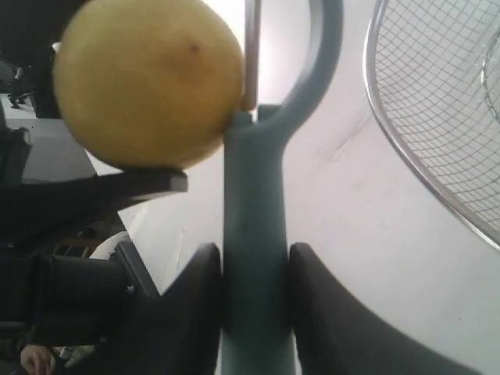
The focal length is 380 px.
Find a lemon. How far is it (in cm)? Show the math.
Pixel: (148, 82)
Edges: (54, 84), (243, 84)
Size in pixels = 243 − 54 = 189 px
Actual size ≈ 5.2 cm
Distance = focal length × actual size ÷ size in pixels = 380 × 5.2 ÷ 189 = 10.5 cm
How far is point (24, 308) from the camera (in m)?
0.37
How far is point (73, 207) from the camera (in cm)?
11.7
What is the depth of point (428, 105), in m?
0.27
